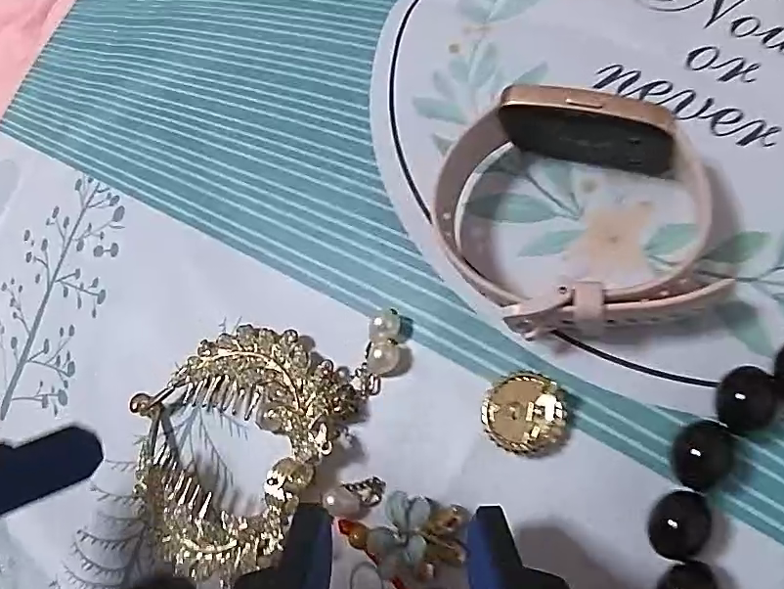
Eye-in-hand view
From where the picture was taken, the tree-print cloth located at 269,31 is about 19.5 cm away.
From where the picture was taken, the round gold brooch located at 523,413 is about 13.5 cm away.
From where the picture was taken, the pink watch located at 574,206 is about 14.3 cm away.
The real width of the round gold brooch located at 523,413 is roughly 2.1 cm.
The round gold brooch located at 523,413 and the pink watch located at 574,206 are 5.5 cm apart.
